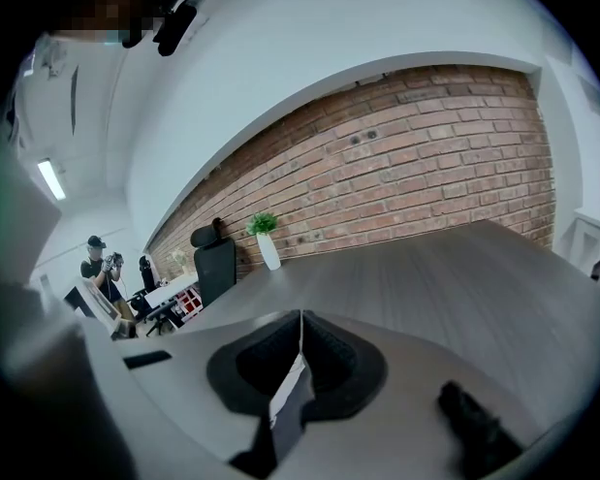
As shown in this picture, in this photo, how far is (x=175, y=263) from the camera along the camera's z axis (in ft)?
5.660

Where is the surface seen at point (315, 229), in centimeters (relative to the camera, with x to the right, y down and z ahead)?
(7.6, -5.2, 70.9)

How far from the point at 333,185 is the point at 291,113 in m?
0.404

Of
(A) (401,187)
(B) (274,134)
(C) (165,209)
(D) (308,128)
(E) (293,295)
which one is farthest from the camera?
(C) (165,209)

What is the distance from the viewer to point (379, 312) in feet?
0.894

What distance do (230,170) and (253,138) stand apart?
252 mm

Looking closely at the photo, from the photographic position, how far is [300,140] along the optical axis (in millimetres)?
592

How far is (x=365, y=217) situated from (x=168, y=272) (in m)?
3.201

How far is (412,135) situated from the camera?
41.0cm

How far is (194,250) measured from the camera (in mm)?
1316

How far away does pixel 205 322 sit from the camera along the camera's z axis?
0.434 meters

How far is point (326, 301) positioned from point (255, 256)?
0.679 meters

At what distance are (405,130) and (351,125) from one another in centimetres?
21.9

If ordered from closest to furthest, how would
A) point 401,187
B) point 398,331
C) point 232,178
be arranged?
point 398,331 → point 401,187 → point 232,178

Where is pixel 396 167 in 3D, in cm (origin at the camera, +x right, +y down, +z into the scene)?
(38.2, -28.7, 48.0)

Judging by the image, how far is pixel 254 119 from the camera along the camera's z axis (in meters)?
0.502

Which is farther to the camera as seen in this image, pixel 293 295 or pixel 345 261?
pixel 345 261

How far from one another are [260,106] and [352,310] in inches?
31.17

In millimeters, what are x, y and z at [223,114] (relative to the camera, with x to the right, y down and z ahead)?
(-383, -626, 548)

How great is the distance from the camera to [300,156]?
0.619 meters

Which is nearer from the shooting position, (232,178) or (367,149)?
(367,149)

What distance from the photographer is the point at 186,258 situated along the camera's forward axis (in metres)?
1.368

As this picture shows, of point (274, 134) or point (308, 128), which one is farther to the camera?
point (274, 134)
